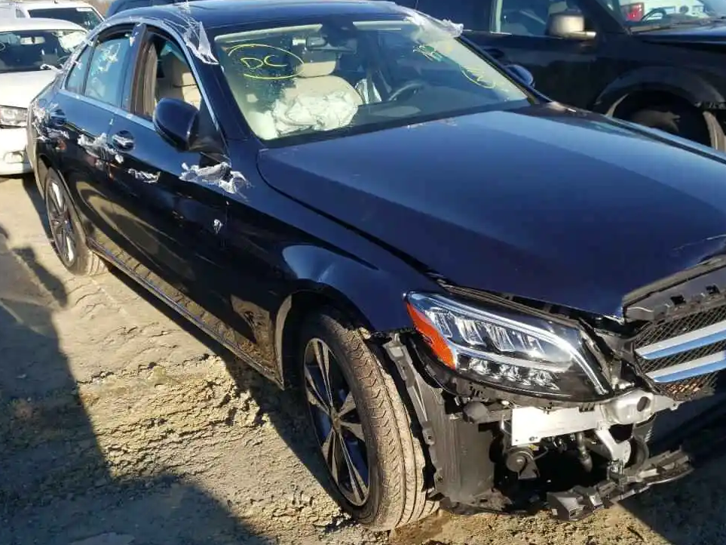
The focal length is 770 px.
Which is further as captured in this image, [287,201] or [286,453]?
[286,453]

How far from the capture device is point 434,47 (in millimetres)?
4019

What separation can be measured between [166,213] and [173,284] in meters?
0.44

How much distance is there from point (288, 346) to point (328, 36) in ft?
5.32

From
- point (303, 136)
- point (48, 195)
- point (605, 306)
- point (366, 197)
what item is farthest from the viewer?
point (48, 195)

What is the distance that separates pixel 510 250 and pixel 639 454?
2.36ft

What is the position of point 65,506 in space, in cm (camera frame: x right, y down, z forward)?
(-118, 93, 306)

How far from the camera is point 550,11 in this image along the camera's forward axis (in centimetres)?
633

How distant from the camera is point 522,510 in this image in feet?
7.61

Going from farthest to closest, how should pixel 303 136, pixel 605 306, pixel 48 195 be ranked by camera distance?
pixel 48 195 → pixel 303 136 → pixel 605 306

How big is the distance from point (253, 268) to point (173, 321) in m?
1.98

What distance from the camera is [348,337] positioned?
2501mm

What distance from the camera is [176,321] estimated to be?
4737 mm

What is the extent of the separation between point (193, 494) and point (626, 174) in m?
2.06

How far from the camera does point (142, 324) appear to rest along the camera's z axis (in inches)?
187

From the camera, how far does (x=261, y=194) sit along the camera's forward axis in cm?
289

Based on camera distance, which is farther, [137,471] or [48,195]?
[48,195]

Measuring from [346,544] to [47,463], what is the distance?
1447mm

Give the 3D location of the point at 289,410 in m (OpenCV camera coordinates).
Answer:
(-0.35, 0.65, 3.66)

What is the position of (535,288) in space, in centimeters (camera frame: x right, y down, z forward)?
(48, 5, 213)

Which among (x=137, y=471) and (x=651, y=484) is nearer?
(x=651, y=484)

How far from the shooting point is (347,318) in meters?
2.51

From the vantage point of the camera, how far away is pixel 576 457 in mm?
2272
